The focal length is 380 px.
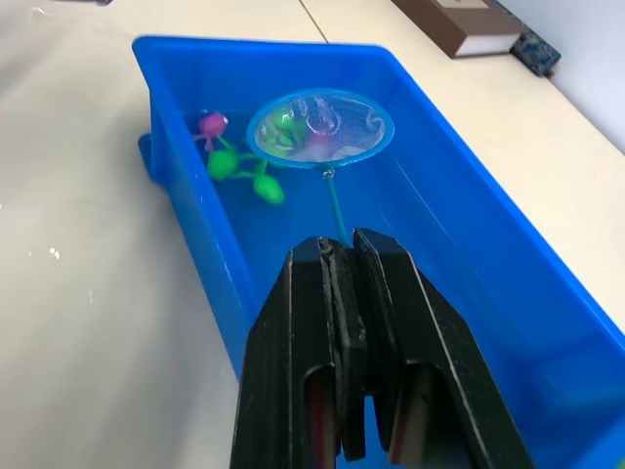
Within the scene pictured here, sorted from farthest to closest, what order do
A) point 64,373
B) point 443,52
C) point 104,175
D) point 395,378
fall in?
point 443,52
point 104,175
point 64,373
point 395,378

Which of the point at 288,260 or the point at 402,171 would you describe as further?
the point at 402,171

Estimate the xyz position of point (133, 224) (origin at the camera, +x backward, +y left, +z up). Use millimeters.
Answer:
(-229, 108, 4)

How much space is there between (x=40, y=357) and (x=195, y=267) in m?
0.085

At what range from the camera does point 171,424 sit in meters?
0.179

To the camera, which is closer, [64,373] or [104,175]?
[64,373]

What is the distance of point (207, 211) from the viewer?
17.1 cm

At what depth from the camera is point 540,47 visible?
24.47 inches

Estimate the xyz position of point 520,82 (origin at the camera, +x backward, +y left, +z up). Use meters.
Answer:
(-0.592, -0.324, 0.232)

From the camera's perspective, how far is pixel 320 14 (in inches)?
19.15

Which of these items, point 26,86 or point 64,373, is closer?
point 64,373

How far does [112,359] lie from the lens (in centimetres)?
18.6

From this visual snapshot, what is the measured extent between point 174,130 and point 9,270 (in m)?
0.112

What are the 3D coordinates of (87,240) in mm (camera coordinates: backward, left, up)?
(-215, 128, -6)

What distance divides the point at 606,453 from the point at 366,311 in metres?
0.175

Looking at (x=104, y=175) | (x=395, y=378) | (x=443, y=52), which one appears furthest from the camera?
(x=443, y=52)

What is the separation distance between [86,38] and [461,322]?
374 millimetres

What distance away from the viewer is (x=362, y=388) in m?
0.064

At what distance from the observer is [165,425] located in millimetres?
178

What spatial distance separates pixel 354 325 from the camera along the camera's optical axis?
64 millimetres

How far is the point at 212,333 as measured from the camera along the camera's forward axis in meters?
0.209

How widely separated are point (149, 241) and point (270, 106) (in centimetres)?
10.6

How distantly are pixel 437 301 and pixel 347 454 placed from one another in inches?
1.24
